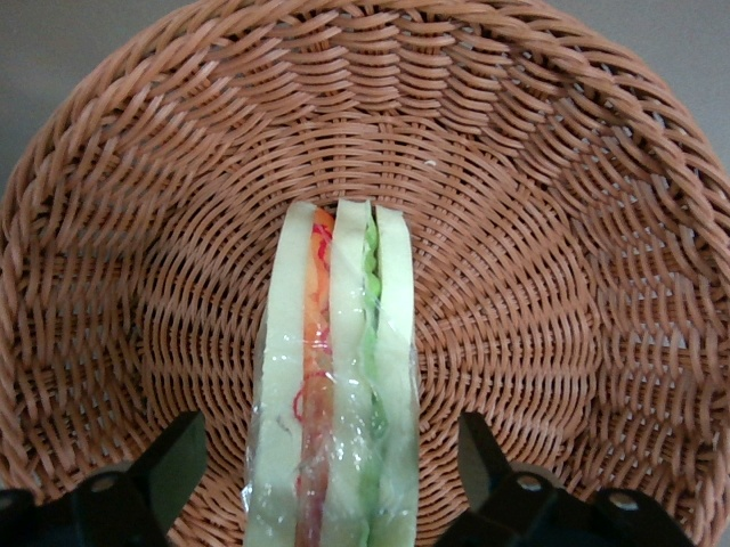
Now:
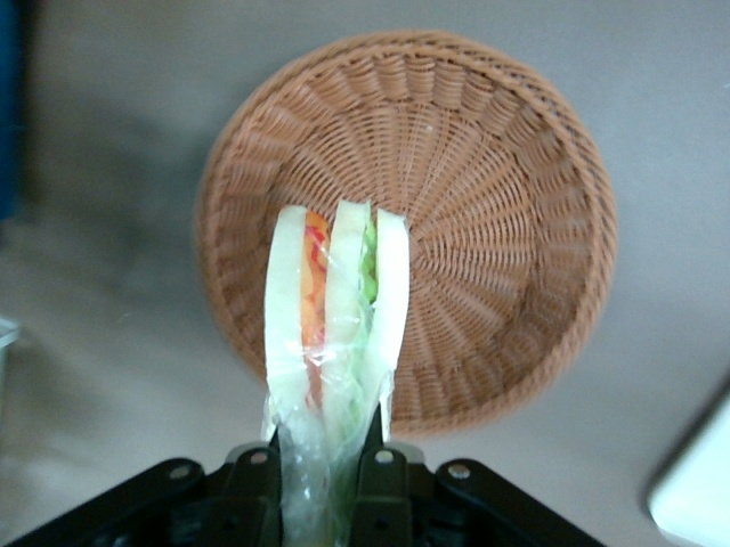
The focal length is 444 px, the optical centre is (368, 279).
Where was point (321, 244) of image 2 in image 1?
moved
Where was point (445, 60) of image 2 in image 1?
[475, 30]
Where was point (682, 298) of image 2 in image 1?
out of view
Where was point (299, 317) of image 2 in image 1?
moved
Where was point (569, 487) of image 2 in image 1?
out of view
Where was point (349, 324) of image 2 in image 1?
moved
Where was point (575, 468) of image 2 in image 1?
out of view
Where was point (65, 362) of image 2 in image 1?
out of view
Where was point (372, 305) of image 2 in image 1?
moved
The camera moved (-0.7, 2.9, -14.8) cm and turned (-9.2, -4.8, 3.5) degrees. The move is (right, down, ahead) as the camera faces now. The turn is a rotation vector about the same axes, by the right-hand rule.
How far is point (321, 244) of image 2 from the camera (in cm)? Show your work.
Match in image 1: it moved, so can't triangulate
Estimated depth ≈ 16.9 cm
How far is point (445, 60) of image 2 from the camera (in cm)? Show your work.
Match in image 1: (475, 30)
Lens distortion: small
Without the rotation = (475, 30) rotated by (9.2, 4.8, -3.5) degrees = (510, -91)
Shift in y = -91 - 60 = -151 px
Pixels from centre = -91 - 279 = -370 px
Depth = (focal length × move down - pixels from centre × move ahead) / shift = (444 × 2.9 - (-370) × (-14.8)) / (-151) = (1287.6 - 5476) / (-151) = -4188.4 / (-151) = 27.7 cm
